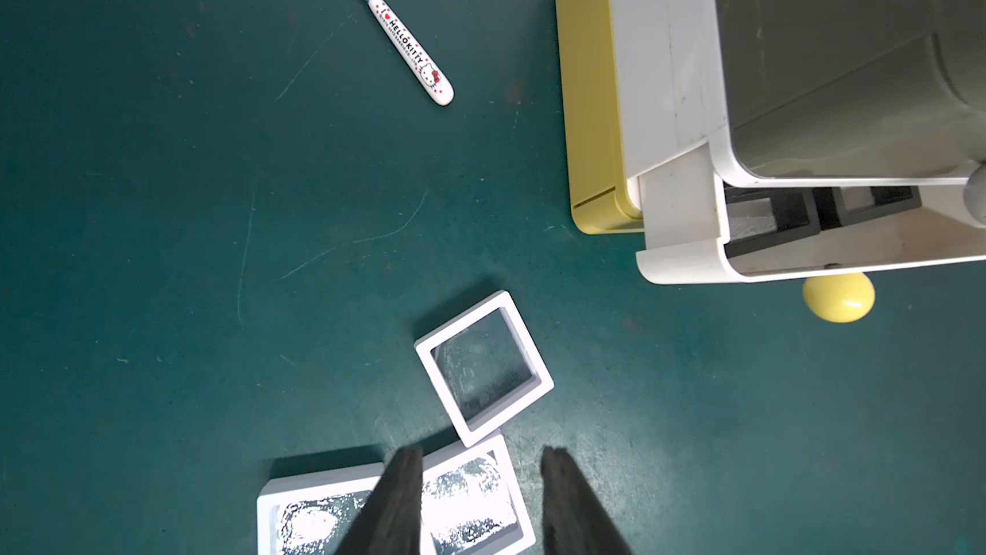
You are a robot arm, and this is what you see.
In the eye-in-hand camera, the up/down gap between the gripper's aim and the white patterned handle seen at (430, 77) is 7.2 cm up.
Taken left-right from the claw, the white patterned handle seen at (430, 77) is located 3.7 cm to the left.
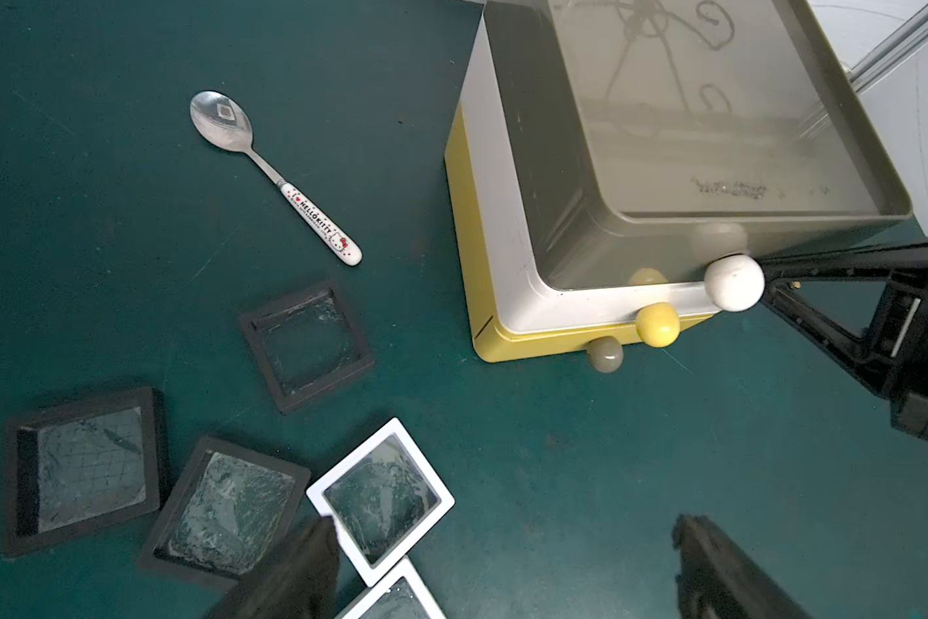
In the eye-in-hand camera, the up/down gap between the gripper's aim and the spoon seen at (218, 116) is 4.9 cm up.
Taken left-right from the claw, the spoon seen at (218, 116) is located 22.4 cm to the left.
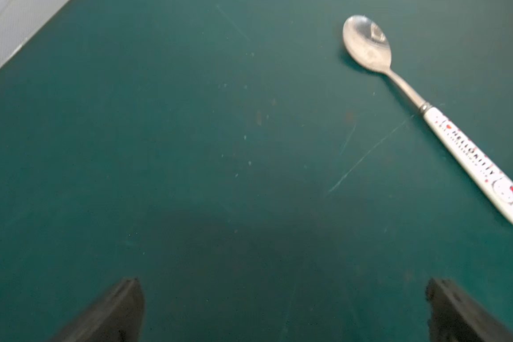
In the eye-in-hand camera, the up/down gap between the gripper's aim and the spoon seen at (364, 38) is 4.4 cm up.
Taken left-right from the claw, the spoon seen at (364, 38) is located 6.1 cm to the right.
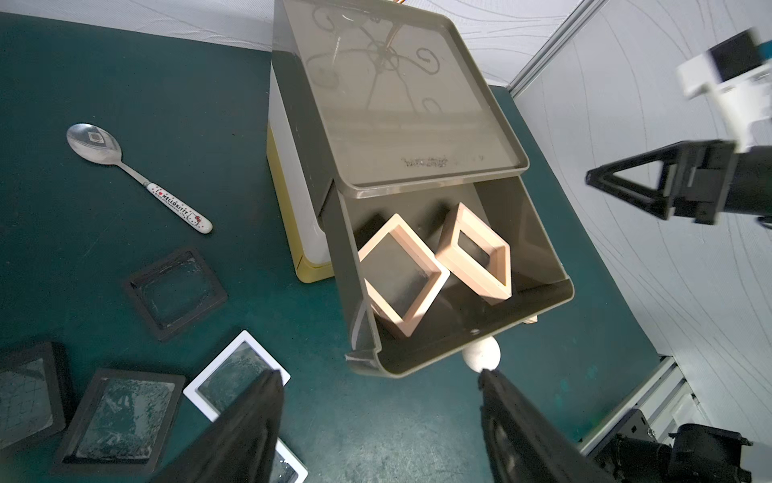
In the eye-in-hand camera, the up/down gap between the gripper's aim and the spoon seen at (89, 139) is 4.1 cm up.
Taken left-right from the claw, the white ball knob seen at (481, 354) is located 7.3 cm to the right.
